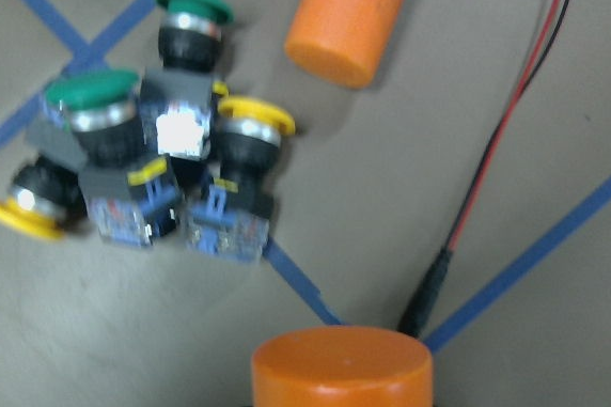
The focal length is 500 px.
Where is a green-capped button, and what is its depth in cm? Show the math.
Position in the image: (96, 89)
Edges: (47, 99), (137, 81)
Apparent size = sqrt((137 - 47)**2 + (99 - 81)**2) = 92 px
Actual size ~ 3.7 cm
Depth = focal length * actual size / apparent size = 500 * 3.7 / 92 = 20.1 cm
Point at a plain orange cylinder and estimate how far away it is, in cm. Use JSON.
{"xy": [343, 392], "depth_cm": 11.2}
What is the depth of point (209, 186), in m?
0.232
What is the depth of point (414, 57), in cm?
26.2
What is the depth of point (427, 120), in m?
0.264
